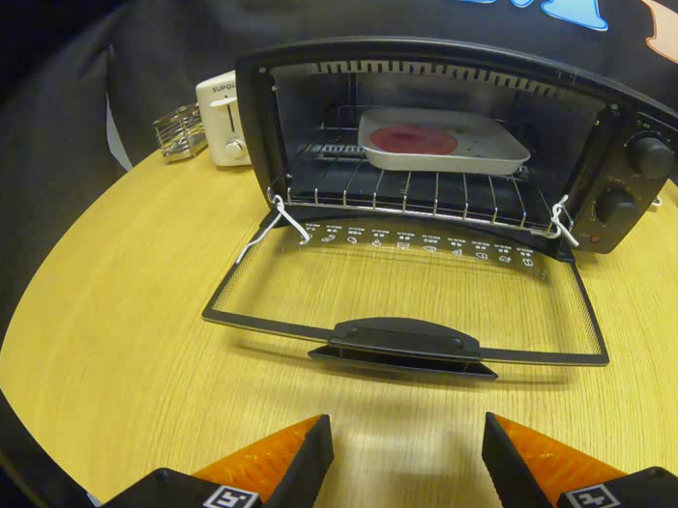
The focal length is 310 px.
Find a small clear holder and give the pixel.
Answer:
(179, 131)

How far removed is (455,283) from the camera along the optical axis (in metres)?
0.231

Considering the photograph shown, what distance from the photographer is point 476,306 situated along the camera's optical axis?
212mm

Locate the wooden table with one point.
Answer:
(104, 357)

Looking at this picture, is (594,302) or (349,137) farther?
(349,137)

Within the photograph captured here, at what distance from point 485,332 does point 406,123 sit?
271 millimetres

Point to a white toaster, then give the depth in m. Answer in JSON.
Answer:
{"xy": [222, 121], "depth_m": 0.345}

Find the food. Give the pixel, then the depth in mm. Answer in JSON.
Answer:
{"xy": [413, 140], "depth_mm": 286}

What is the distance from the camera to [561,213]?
0.653 ft

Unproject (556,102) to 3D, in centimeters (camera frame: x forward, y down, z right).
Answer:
(20.7, -17.9, 18.7)

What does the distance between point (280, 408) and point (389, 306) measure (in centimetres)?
11.2

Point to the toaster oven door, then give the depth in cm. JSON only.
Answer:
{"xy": [404, 295], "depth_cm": 22.8}

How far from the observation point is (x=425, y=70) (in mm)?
162

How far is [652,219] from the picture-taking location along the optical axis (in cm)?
28.3

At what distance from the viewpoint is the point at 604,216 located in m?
0.179

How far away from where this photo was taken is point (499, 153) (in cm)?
25.8

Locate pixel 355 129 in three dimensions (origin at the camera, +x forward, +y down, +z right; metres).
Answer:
(0.361, -0.178, 0.011)

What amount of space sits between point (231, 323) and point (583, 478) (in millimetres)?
192

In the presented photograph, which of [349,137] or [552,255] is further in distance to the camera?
[349,137]

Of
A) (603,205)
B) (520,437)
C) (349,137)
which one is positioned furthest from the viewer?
(349,137)

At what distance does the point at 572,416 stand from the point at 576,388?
0.026 m

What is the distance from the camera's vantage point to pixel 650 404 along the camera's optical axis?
111 mm
